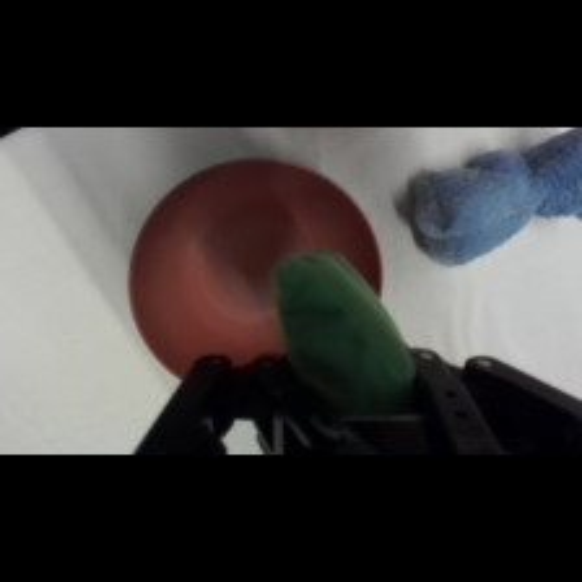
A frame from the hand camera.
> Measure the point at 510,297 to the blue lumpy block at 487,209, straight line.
13.9cm
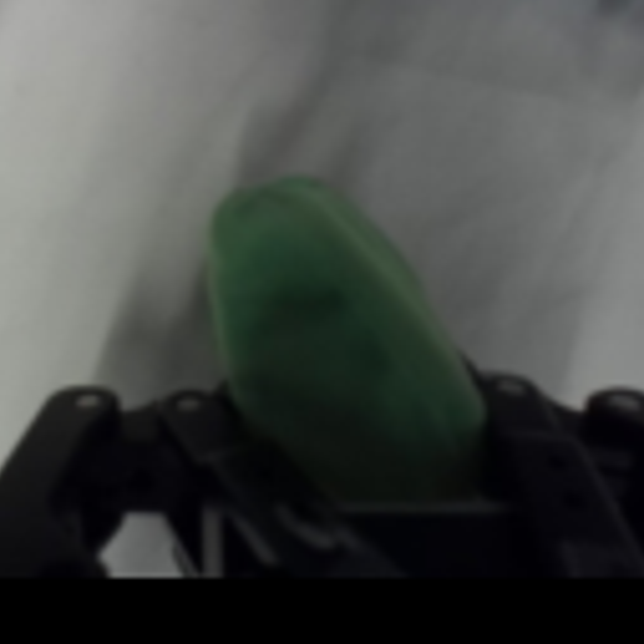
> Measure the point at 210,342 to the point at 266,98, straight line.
8.0cm
